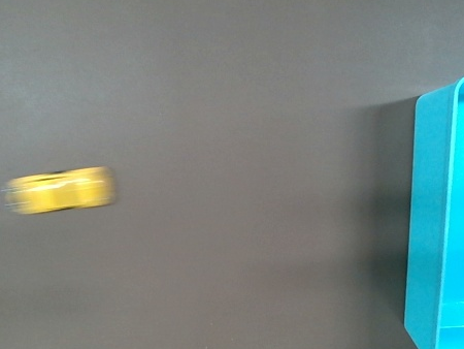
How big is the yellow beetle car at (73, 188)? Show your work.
Actual size ≈ 14.1 cm
Edges: (5, 197), (114, 184)
Size in the image = √((114 − 5)² + (197 − 184)²) = 110 px
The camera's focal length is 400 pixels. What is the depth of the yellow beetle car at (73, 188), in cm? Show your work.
Depth = focal length × actual size ÷ size in the image = 400 × 14.1 ÷ 110 = 51.3 cm
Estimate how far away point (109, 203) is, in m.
0.502
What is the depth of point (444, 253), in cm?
40.8
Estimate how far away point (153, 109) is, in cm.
47.4
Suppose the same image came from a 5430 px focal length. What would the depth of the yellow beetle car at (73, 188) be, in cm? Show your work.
Depth = focal length × actual size ÷ size in the image = 5430 × 14.1 ÷ 110 = 696.0 cm
